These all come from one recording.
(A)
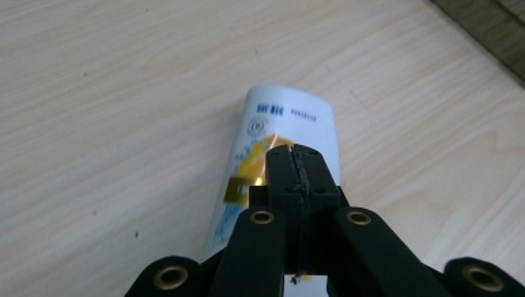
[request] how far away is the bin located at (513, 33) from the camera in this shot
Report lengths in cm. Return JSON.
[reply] {"estimate_cm": 21.1}
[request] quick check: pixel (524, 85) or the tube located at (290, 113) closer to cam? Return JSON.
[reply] {"estimate": "tube located at (290, 113)"}
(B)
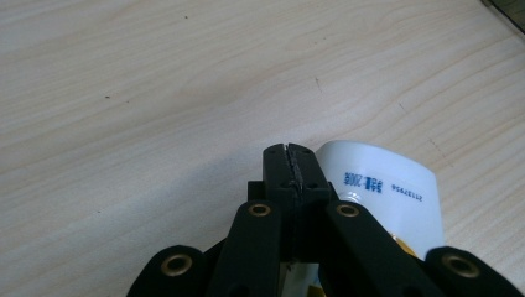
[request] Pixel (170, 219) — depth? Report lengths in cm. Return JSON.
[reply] {"estimate_cm": 11.8}
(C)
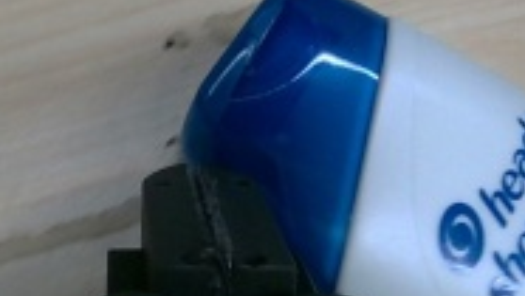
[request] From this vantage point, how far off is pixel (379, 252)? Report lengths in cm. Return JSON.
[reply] {"estimate_cm": 11.0}
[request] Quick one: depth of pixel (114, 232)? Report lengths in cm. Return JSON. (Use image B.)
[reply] {"estimate_cm": 11.4}
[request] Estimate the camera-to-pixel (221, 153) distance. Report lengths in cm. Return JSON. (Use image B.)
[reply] {"estimate_cm": 13.3}
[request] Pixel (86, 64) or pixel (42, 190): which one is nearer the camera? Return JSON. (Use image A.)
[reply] {"estimate": "pixel (42, 190)"}
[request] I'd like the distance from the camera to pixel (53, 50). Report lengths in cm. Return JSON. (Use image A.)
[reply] {"estimate_cm": 19.6}
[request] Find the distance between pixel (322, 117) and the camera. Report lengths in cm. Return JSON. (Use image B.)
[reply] {"estimate_cm": 14.8}
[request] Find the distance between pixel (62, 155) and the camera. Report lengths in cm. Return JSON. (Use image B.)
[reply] {"estimate_cm": 12.3}
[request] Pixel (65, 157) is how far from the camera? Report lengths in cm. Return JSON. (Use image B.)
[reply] {"estimate_cm": 12.3}
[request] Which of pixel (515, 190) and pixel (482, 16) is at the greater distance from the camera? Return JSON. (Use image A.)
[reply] {"estimate": "pixel (482, 16)"}
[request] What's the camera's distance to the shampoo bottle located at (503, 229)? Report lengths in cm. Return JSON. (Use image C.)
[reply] {"estimate_cm": 11.3}
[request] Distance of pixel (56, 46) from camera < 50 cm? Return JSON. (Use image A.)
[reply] {"estimate": true}
